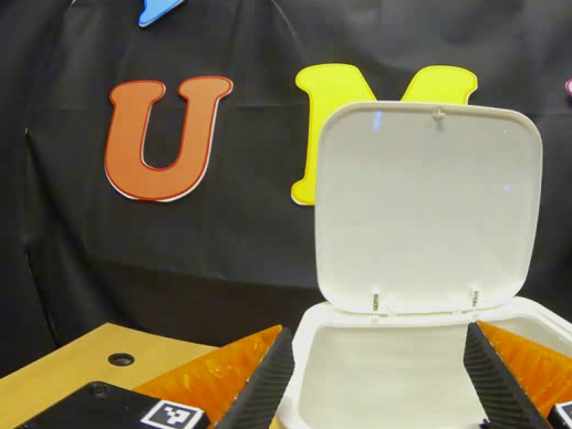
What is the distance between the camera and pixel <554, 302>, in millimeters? Approximately 540 millimeters.
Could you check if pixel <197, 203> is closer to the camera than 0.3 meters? No
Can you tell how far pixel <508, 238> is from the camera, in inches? It's roughly 9.5 inches from the lens.
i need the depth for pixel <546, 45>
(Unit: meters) Approximately 0.484 meters.
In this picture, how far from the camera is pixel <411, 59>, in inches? Approximately 22.0 inches.
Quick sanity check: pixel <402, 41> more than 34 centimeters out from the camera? Yes
